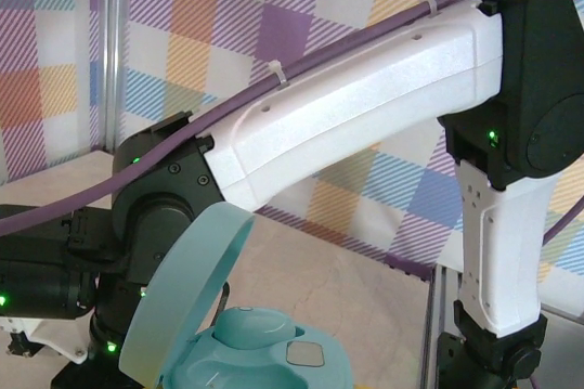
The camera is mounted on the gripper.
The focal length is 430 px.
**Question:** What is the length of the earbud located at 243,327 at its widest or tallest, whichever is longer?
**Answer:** 19 mm

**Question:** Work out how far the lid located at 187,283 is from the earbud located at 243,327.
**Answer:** 22 mm

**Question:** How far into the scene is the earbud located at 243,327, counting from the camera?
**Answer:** 98 mm

